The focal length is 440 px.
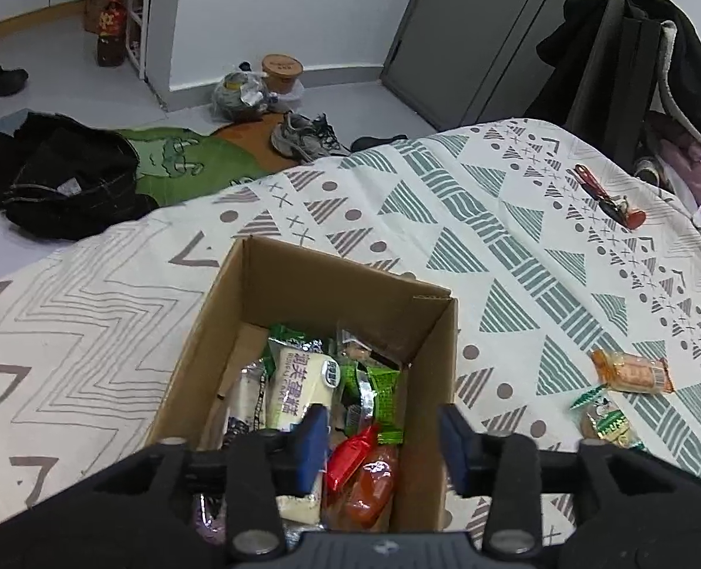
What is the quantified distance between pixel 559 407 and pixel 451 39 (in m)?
1.45

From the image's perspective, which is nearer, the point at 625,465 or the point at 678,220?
the point at 625,465

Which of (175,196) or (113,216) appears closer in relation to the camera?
(113,216)

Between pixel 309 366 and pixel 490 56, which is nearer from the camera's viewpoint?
pixel 309 366

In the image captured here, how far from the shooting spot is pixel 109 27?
118.4 cm

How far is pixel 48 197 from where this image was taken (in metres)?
0.65

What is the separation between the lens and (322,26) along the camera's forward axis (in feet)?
4.37

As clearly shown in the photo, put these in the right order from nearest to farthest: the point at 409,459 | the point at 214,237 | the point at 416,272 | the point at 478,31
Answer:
the point at 409,459 → the point at 214,237 → the point at 416,272 → the point at 478,31

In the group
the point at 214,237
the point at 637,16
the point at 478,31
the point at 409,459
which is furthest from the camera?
the point at 478,31

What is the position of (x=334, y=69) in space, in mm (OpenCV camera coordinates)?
(-74, -813, 1516)

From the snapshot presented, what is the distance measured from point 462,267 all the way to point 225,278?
273 millimetres

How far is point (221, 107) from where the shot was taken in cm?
122.2

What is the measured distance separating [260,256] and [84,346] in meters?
0.16

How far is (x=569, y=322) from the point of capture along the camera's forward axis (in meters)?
0.44

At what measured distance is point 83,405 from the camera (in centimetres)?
26.1

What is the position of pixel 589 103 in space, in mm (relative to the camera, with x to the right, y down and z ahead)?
(491, -389, 762)

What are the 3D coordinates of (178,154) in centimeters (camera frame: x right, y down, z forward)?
(-47.6, -35.9, 110.4)

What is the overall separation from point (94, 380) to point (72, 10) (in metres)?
2.25

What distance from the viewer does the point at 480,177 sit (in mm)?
569

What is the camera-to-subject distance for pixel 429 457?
0.23 m

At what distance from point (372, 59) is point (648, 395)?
5.272ft

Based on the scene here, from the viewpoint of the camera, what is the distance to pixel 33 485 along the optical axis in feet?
0.70

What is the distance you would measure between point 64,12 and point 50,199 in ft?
5.61
